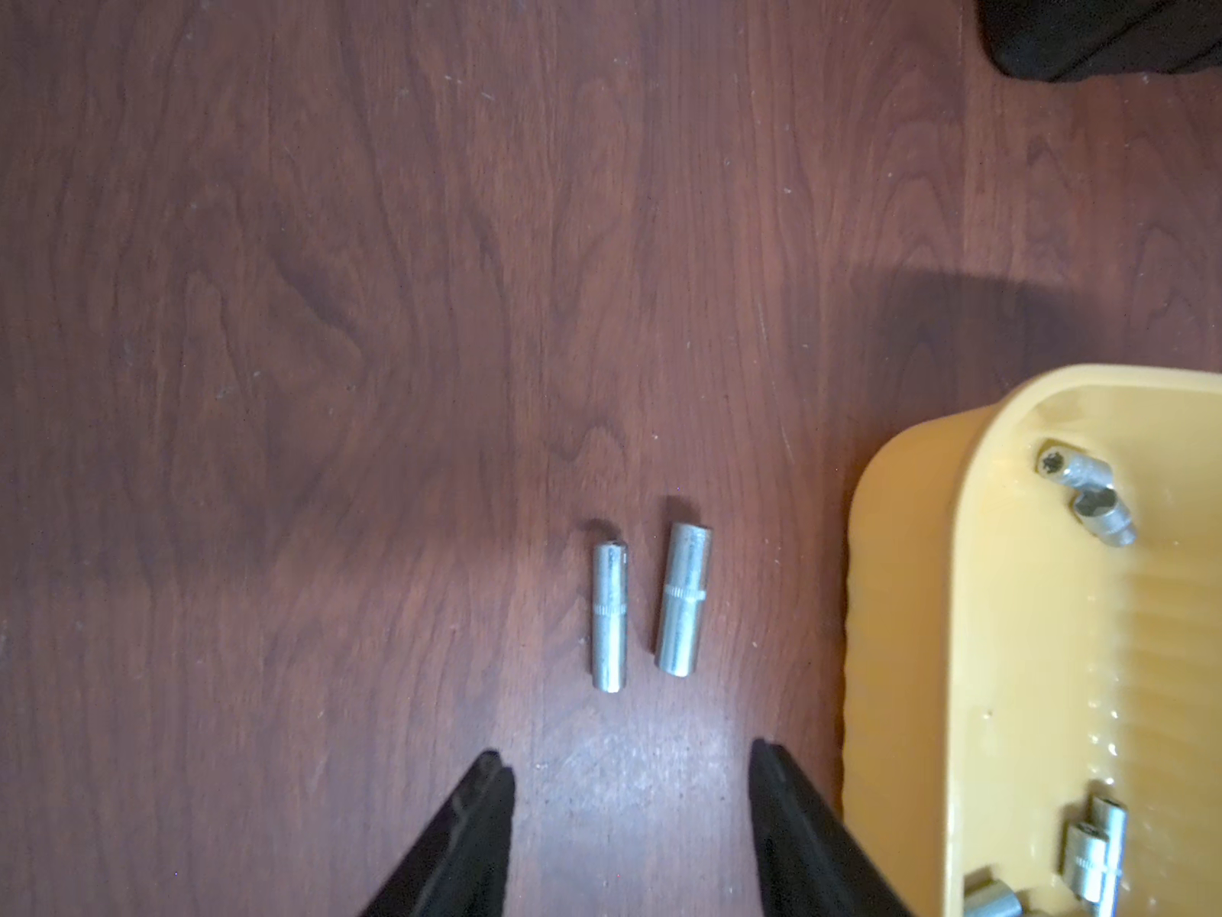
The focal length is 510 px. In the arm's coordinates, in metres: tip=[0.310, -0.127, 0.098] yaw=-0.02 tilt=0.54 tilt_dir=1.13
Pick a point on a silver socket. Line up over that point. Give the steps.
Silver socket: at (685, 581)
Where the gripper would land: (580, 625)
Gap right in the image ≈ 0.034 m
Gap up in the image ≈ 0.015 m
Image right, in the arm's axes = (cos(yaw), sin(yaw)) = (cos(-0.02), sin(-0.02)) = (1.000, -0.020)
Image up, in the arm's axes = (-sin(yaw), cos(yaw)) = (0.020, 1.000)
Move = gap right × image right + gap up × image up = 0.034 × (1.000, -0.020) + 0.015 × (0.020, 1.000) = (0.034, 0.014) m
New position = tip + move = (0.310, -0.127) + (0.034, 0.014) = (0.344, -0.113) m
Length of the move = √(0.034² + 0.014²) = 0.037 m
Lined up before the move (within 0.02 m)? 0.037 ≥ 0.02, so no
